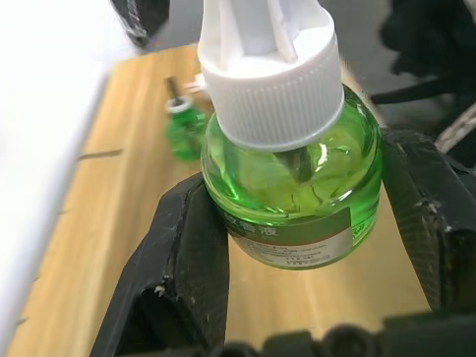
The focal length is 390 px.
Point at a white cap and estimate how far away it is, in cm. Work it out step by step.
Pixel: (268, 56)
Edge pixels: (202, 32), (331, 16)
Size in pixels = sqrt((331 - 202)^2 + (32 - 16)^2) = 130 px
Actual size ≈ 2.3 cm
Depth = focal length * actual size / size in pixels = 390 * 2.3 / 130 = 6.9 cm
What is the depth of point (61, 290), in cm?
28.2
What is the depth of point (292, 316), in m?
0.236
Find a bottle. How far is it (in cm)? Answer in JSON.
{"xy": [292, 148], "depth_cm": 7.2}
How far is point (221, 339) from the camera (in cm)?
7.4
